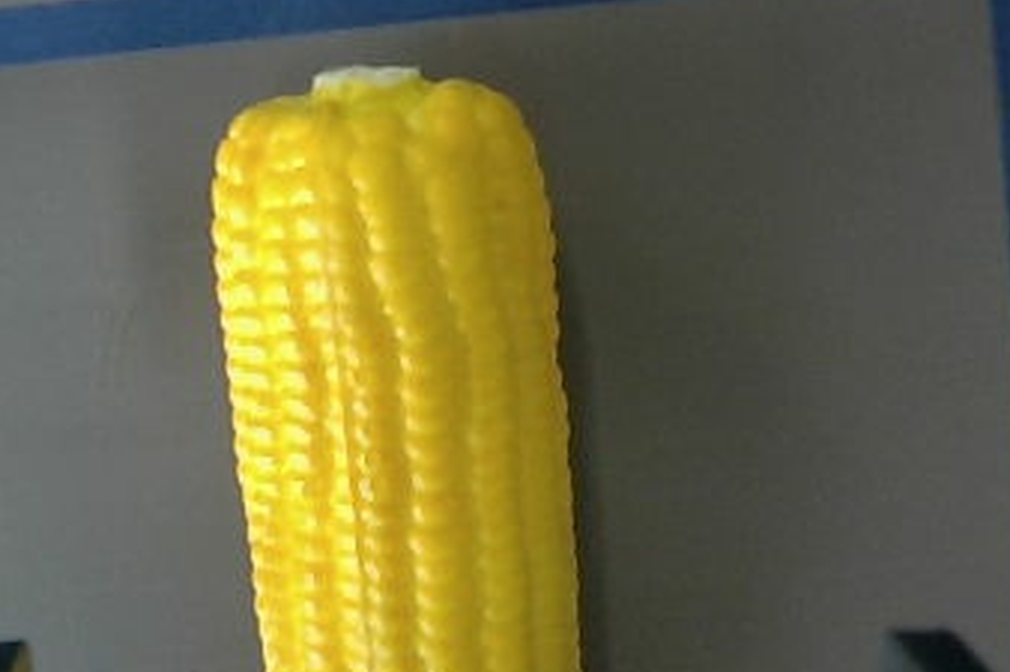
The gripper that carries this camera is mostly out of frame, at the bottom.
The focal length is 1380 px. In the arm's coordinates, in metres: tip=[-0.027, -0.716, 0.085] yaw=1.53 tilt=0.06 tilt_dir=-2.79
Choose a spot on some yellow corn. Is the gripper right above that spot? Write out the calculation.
Yellow corn: at (383, 234)
Going straight down, the gripper lands at: (429, 562)
Gap right in the picture ≈ -0.006 m
Gap up in the picture ≈ 0.048 m
Picture right, in the arm's axes = (cos(yaw), sin(yaw)) = (cos(1.53), sin(1.53)) = (0.041, 0.999)
Picture up, in the arm's axes = (-sin(yaw), cos(yaw)) = (-0.999, 0.041)
Move = gap right × picture right + gap up × picture up = -0.006 × (0.041, 0.999) + 0.048 × (-0.999, 0.041) = (-0.048, -0.004) m
Target = tip + move = (-0.027, -0.716) + (-0.048, -0.004) = (-0.075, -0.720) m
Distance to move = √((-0.048)² + (-0.004)²) = 0.048 m
Lined up (within 0.02 m)? 0.048 ≥ 0.02, so no
